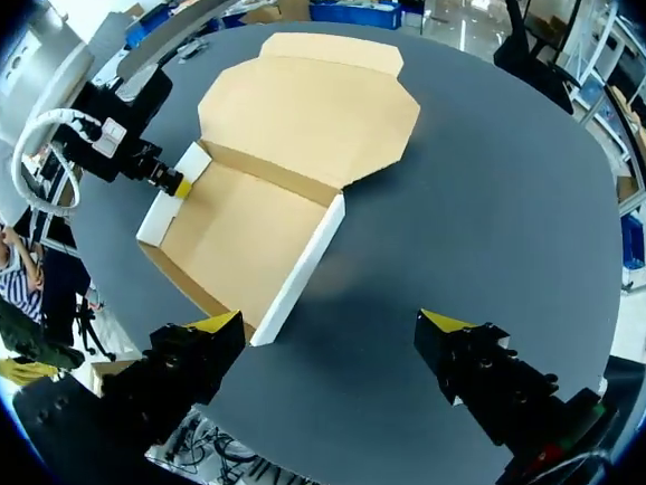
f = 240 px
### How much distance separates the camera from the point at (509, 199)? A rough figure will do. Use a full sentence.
The point at (509, 199) has a depth from the camera of 202 millimetres.

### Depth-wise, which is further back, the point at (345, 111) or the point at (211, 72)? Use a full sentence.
Ranking the point at (345, 111) and the point at (211, 72) by depth, the farther comes out as the point at (211, 72).

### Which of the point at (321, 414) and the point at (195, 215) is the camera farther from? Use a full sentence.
Of the point at (321, 414) and the point at (195, 215), the one with the larger depth is the point at (195, 215).

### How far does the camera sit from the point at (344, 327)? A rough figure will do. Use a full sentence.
The z-distance from the camera to the point at (344, 327) is 197 millimetres.

